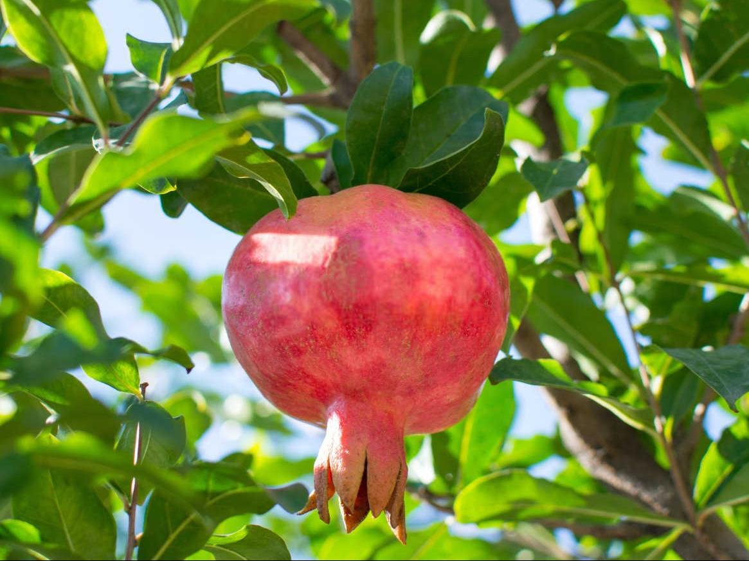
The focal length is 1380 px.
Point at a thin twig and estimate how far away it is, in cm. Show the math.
Location: (656, 410)
Opposite edges: (581, 191), (716, 556)
Span in pixels = sqrt((716 - 581)**2 + (556 - 191)**2) = 389 px
Physical span ~ 16.3 cm
Depth = focal length * physical span / span in pixels = 1380 * 16.3 / 389 = 57.8 cm
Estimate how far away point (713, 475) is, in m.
0.577
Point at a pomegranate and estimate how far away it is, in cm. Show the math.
Location: (366, 331)
Opposite edges: (351, 529), (369, 185)
Span in pixels = sqrt((369 - 351)**2 + (529 - 185)**2) = 344 px
Physical span ~ 10.8 cm
Depth = focal length * physical span / span in pixels = 1380 * 10.8 / 344 = 43.3 cm
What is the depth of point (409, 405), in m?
0.437
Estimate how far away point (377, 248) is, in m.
0.424
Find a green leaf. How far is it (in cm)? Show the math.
Location: (544, 503)
Opposite edges: (459, 494), (684, 524)
Span in pixels = sqrt((684 - 459)**2 + (524 - 494)**2) = 227 px
Physical span ~ 9.1 cm
Depth = focal length * physical span / span in pixels = 1380 * 9.1 / 227 = 55.3 cm
